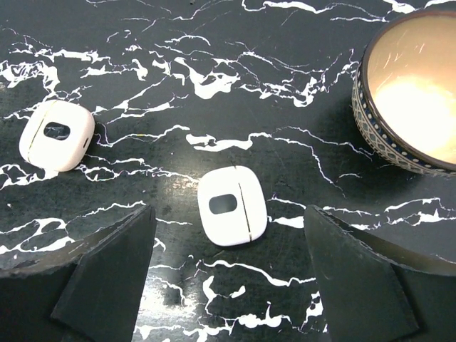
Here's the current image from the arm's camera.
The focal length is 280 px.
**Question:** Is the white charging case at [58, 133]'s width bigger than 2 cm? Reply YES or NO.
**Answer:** YES

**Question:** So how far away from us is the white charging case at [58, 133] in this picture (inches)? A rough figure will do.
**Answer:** Looks like 8 in.

